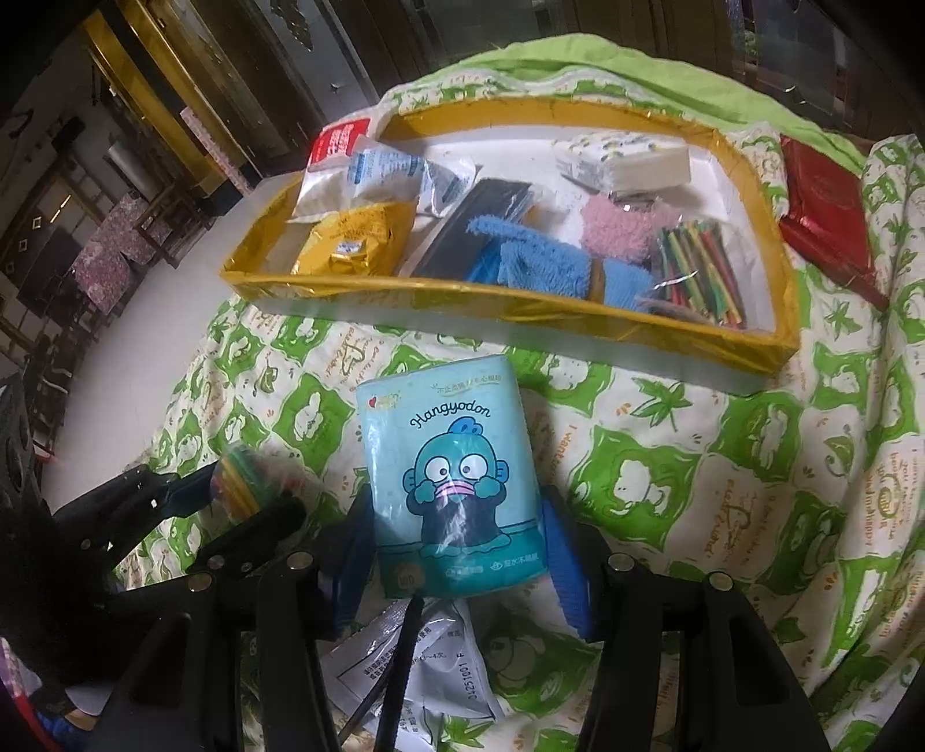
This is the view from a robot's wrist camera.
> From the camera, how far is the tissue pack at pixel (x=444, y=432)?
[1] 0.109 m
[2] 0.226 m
[1] 0.109 m
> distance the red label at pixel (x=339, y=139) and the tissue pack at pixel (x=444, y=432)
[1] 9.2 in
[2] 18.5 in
[1] 9.2 in
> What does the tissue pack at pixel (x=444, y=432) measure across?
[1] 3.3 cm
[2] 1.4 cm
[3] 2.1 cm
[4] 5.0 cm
[4] 5.0 cm
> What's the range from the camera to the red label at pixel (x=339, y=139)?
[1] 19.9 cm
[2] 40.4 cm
[1] 19.9 cm
